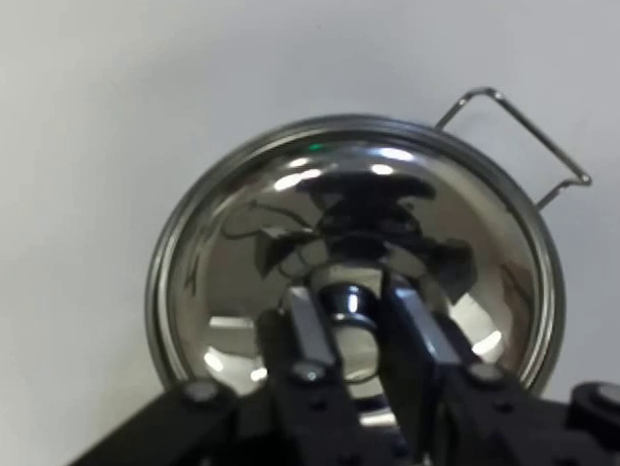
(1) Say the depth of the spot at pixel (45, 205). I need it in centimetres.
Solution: Estimated at 21.9 centimetres.
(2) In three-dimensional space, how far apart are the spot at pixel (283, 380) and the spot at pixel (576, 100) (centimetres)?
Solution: Somewhere around 12.6 centimetres.
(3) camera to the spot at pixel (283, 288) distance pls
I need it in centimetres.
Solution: The depth is 18.4 centimetres.
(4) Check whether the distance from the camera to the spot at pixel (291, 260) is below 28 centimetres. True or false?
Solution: true
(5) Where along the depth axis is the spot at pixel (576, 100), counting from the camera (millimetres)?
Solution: Approximately 209 millimetres.
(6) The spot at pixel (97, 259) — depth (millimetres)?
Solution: Its depth is about 224 millimetres.
